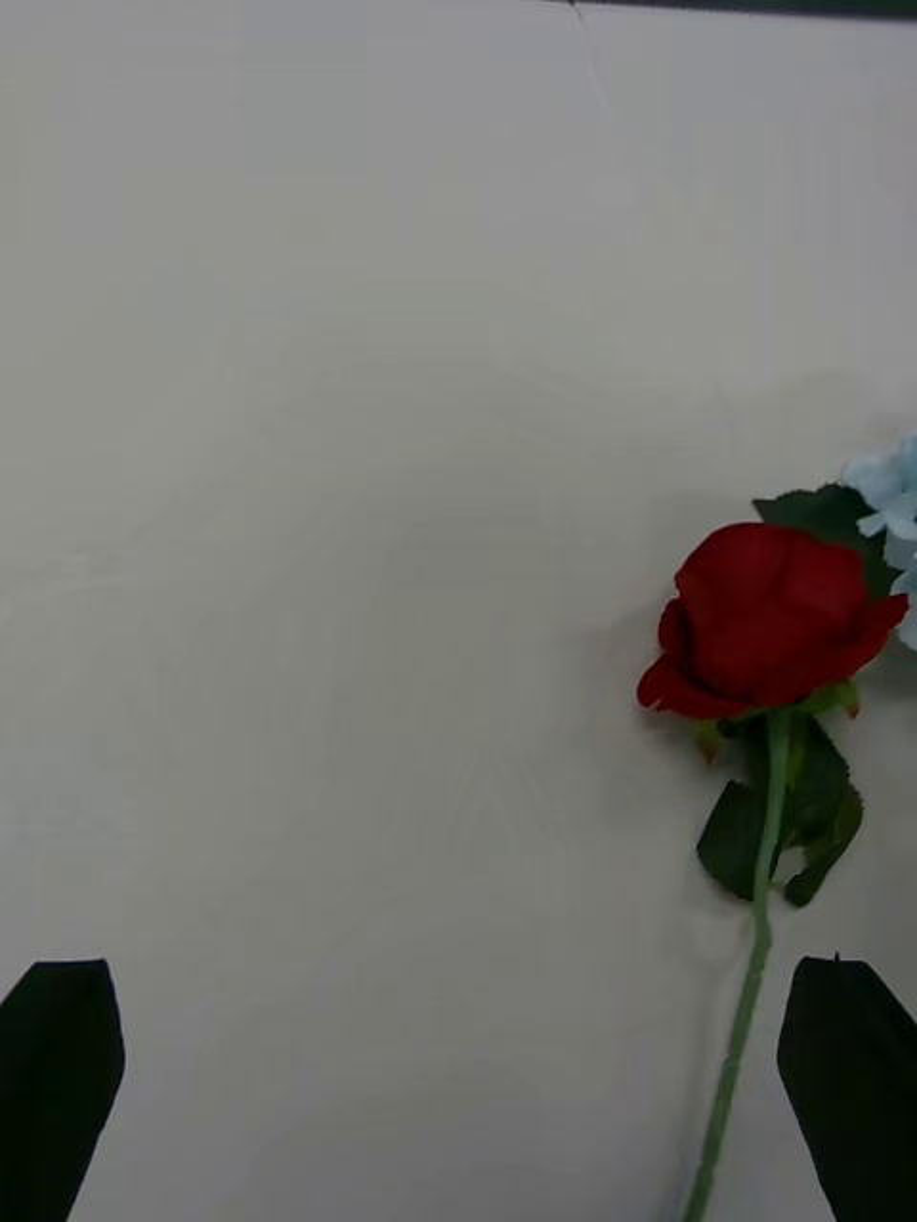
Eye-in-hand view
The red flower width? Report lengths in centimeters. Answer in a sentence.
The real-world width of the red flower is close to 7.3 centimetres.
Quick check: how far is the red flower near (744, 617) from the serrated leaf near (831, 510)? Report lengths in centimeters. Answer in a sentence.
Going straight from the red flower near (744, 617) to the serrated leaf near (831, 510) covers 12.0 centimetres.
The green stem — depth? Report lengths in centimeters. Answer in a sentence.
The camera sees the green stem at a depth of 27.0 centimetres.
